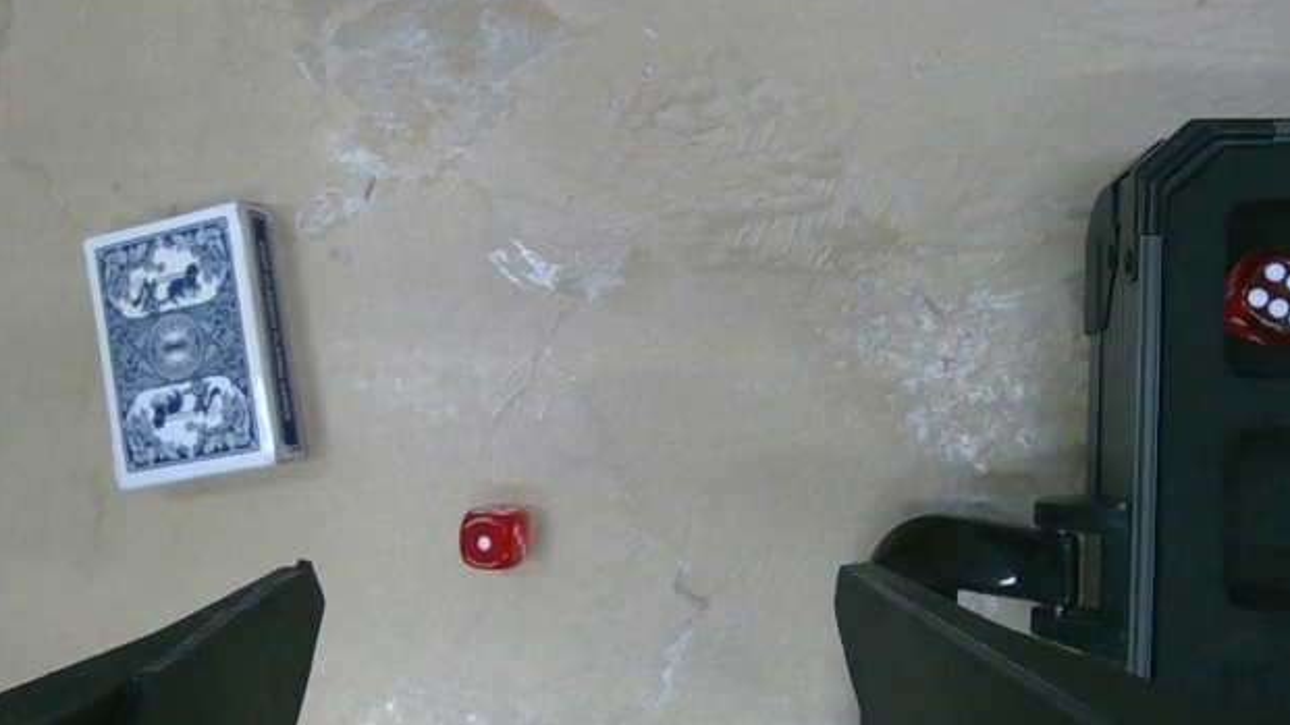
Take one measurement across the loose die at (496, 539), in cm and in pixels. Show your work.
Physical size ≈ 2.2 cm
Edges: (460, 539), (530, 539)
Apparent size = 530 - 460 = 70 px
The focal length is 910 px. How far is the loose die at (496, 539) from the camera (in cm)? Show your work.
Depth = focal length × physical size / apparent size = 910 × 2.2 / 70 = 28.6 cm
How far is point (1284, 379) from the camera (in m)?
0.198
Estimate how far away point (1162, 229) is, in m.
0.204
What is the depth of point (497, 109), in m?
0.300
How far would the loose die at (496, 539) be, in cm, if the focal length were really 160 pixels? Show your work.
Depth = focal length × physical size / apparent size = 160 × 2.2 / 70 = 5.0 cm
